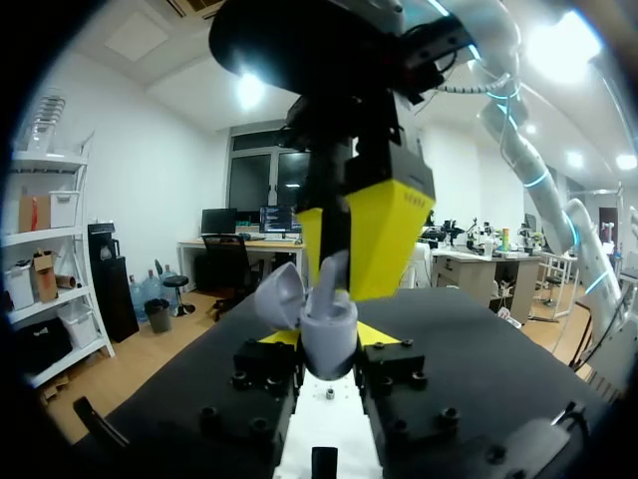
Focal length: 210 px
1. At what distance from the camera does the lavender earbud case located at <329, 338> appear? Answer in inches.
The depth is 3.1in.
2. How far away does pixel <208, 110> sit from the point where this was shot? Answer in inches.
Somewhere near 79.6in.
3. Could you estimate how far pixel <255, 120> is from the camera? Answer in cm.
That's 258.5cm.
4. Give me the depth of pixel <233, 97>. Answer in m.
It's roughly 1.873m from the lens.
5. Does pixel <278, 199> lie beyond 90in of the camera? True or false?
true
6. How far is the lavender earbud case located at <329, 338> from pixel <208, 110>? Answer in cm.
My estimate is 309.0cm.
